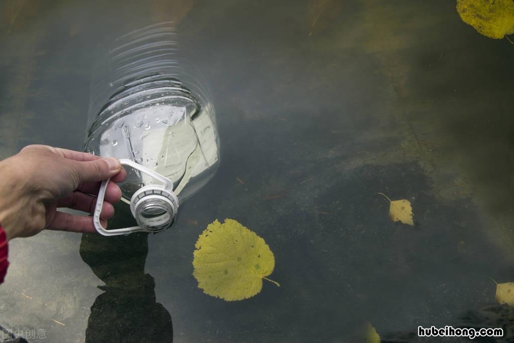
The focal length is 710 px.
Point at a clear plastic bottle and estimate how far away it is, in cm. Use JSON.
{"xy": [153, 121], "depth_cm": 93.9}
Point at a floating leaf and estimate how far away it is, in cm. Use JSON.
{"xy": [231, 260], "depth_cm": 84.4}
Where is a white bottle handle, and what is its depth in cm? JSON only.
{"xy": [102, 195], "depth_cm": 79.9}
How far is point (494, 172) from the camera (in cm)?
89.8
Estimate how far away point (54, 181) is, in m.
0.741
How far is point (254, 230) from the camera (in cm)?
85.6
